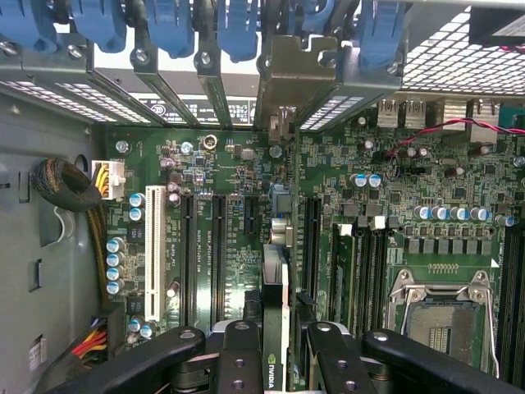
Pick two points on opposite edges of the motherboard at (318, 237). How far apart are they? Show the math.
True size ≈ 26.9 cm
Edges: (108, 222), (504, 252)
Size in the image = √((504 - 108)² + (252 - 222)²) = 397 px
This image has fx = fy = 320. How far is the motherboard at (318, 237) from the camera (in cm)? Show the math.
Distance = focal length × true size / size in the image = 320 × 26.9 / 397 = 21.7 cm
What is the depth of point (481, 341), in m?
0.224
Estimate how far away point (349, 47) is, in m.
0.101
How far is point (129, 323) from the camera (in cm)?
20.7
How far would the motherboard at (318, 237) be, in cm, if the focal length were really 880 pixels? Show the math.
Distance = focal length × true size / size in the image = 880 × 26.9 / 397 = 59.6 cm
